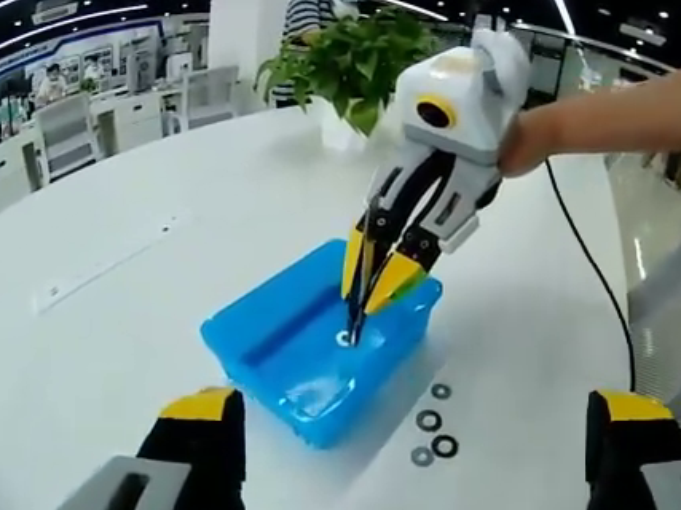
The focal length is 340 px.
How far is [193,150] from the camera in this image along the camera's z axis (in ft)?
2.590

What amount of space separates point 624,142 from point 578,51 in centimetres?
643.4

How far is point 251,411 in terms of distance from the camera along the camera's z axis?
0.234 m

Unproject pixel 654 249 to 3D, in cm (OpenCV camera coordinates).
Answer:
(229.6, -2.0, 169.0)

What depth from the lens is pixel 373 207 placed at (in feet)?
0.783

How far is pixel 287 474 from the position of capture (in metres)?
0.192

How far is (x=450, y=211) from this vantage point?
0.212 meters

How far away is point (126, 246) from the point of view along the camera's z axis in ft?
1.374

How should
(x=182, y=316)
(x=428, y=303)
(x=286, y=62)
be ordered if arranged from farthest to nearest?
(x=286, y=62) > (x=182, y=316) > (x=428, y=303)

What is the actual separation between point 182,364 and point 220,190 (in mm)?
373

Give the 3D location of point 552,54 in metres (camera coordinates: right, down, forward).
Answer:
(3.571, -3.619, 4.319)

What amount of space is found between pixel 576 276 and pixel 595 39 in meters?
6.328

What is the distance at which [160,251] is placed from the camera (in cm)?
41.1

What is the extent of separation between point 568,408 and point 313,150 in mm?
704

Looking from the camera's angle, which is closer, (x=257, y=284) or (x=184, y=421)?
(x=184, y=421)

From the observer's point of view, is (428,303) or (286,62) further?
(286,62)

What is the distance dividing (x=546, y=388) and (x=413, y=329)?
0.130 meters

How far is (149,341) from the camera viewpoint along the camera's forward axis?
28.5 centimetres

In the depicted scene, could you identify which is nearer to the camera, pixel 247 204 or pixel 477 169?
pixel 477 169

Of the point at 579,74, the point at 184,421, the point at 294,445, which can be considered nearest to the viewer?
the point at 184,421

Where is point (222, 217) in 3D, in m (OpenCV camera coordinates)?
(-0.180, -0.054, 0.486)

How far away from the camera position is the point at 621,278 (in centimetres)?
35.0

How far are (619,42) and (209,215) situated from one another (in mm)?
6591
